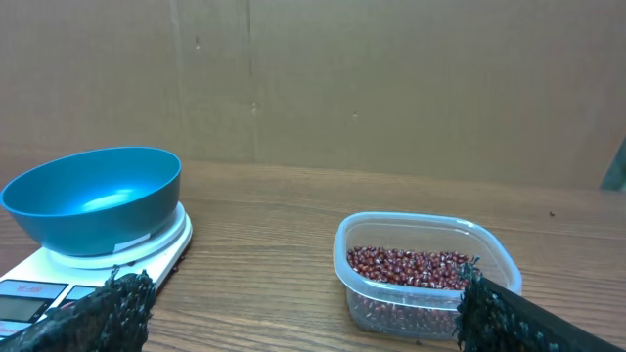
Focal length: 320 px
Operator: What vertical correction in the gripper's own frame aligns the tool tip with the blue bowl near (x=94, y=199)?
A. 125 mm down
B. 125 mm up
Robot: A
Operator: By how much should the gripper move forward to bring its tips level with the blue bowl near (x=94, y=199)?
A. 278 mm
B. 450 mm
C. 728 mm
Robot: A
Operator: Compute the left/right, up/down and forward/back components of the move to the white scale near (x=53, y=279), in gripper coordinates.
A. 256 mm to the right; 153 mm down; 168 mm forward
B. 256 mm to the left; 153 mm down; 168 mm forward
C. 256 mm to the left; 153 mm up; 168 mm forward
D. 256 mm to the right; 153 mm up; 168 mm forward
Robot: B
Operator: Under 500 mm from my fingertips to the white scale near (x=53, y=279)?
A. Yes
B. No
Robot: A
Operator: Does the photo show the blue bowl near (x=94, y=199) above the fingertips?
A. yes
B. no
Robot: A
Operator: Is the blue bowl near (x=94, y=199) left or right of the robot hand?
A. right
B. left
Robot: B
